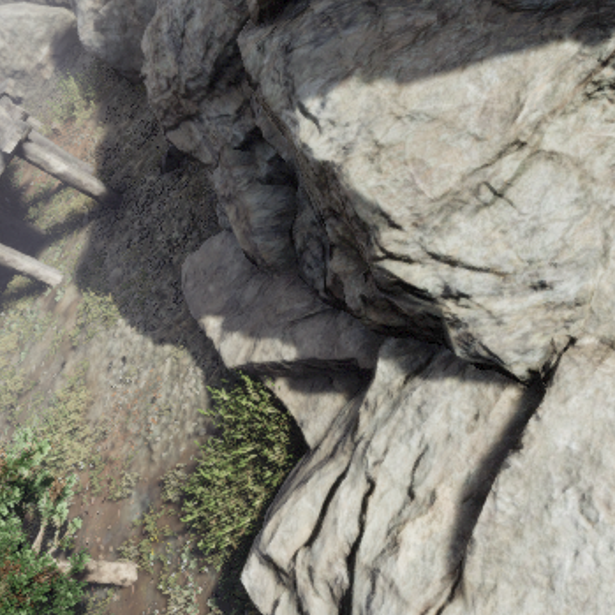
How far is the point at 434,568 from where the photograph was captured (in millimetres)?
4131

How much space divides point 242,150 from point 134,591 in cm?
621

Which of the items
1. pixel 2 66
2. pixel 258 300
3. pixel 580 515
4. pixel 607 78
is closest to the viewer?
pixel 580 515

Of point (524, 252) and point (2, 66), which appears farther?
point (2, 66)

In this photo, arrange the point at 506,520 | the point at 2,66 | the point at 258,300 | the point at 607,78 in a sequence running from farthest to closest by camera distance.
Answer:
the point at 2,66
the point at 258,300
the point at 607,78
the point at 506,520

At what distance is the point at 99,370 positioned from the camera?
11158 mm

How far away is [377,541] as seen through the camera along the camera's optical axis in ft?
15.2

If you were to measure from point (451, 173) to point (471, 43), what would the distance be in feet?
3.69

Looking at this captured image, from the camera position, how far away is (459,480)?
439cm

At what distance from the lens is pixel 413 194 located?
436 cm

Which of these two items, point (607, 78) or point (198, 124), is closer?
point (607, 78)

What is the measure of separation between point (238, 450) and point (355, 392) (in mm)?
2158

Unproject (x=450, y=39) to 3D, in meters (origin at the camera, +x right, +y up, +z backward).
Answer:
(1.19, 2.22, -4.41)

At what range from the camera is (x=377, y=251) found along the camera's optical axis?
15.2 ft

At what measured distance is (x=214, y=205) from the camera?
36.2ft

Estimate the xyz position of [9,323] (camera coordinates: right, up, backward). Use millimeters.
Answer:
(-6731, -298, -14258)

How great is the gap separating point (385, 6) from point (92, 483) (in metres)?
8.34

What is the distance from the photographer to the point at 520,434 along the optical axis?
12.9 ft

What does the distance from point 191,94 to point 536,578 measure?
24.4 feet

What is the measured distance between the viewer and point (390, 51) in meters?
4.56

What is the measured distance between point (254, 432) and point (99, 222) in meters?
8.12

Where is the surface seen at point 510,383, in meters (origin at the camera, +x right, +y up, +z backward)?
(1.66, -0.61, -4.45)

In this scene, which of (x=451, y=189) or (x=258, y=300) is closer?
(x=451, y=189)
